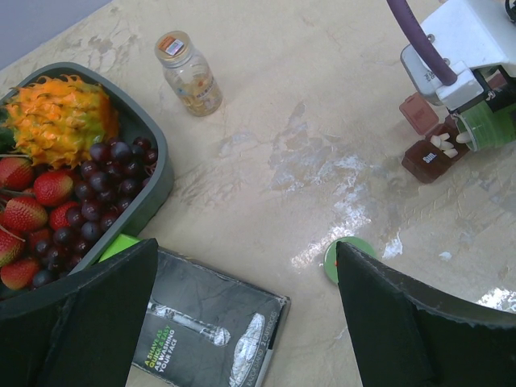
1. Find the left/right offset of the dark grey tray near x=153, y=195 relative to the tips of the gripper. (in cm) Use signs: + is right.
-10.4
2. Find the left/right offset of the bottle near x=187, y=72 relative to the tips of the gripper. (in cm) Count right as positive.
-7.1
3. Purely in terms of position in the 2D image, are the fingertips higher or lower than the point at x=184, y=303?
higher
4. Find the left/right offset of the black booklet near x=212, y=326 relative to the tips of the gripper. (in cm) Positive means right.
-3.5
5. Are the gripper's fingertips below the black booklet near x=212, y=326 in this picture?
no
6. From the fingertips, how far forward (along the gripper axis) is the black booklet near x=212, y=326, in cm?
1.3
